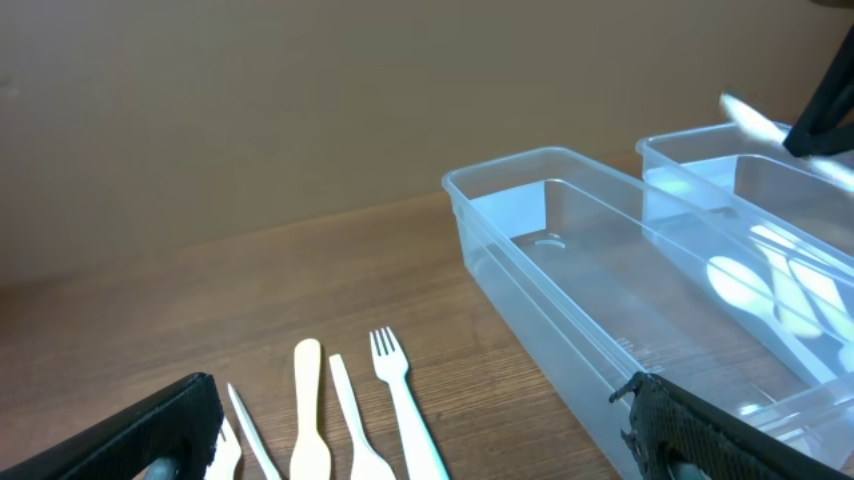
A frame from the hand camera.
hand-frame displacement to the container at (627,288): Right: 178 mm, down: 135 mm and forward: 256 mm.
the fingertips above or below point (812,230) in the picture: Below.
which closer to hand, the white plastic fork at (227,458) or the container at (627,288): The white plastic fork.
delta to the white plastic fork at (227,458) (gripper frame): Left: 136 mm, down: 189 mm and forward: 127 mm.
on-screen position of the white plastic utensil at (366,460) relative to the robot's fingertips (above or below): Below.
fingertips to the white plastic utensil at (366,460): Left: 39 mm, down: 177 mm and forward: 116 mm.
